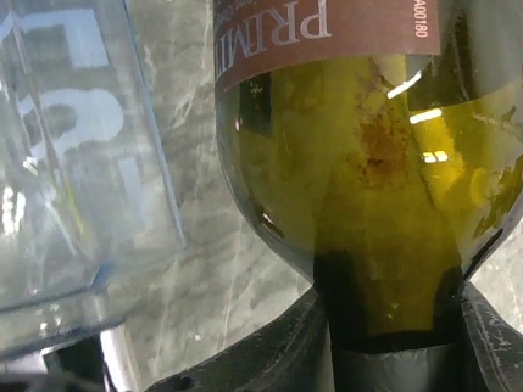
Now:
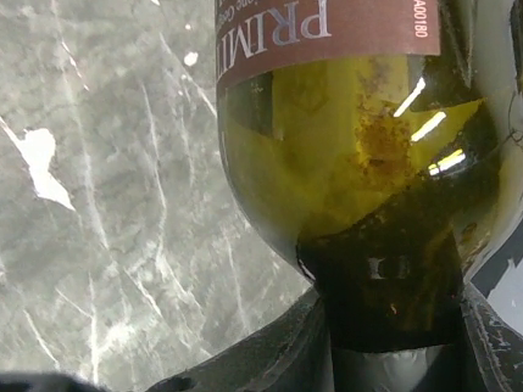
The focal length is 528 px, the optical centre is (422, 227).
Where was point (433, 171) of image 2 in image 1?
moved
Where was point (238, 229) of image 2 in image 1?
out of view
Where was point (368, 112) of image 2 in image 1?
moved
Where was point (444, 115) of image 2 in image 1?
moved
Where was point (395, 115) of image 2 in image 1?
moved
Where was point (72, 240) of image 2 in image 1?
out of view
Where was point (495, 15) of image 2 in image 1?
moved
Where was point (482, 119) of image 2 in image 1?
moved
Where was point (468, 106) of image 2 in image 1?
moved
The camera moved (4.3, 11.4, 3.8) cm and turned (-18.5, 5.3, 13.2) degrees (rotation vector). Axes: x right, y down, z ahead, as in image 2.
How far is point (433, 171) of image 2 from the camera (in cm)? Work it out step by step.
In image 1: it moved, so can't triangulate
Depth by eye ≈ 9.8 cm
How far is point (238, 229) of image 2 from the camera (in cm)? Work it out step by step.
In image 1: out of view, so can't triangulate
Depth by eye ≈ 26.8 cm
